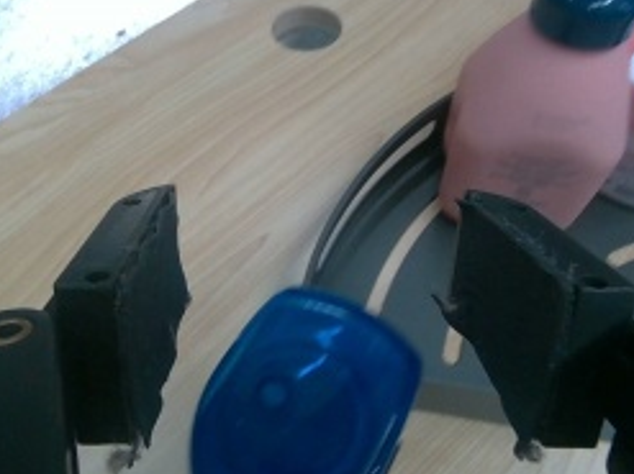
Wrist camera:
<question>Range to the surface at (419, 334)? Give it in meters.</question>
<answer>About 0.273 m.</answer>
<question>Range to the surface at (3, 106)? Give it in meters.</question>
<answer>About 1.170 m.</answer>
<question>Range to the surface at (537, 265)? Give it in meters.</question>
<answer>About 0.082 m.</answer>
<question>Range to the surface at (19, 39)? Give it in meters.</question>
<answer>About 1.287 m.</answer>
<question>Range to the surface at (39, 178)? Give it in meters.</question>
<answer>About 0.322 m.</answer>
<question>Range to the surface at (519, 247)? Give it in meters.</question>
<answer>About 0.086 m.</answer>
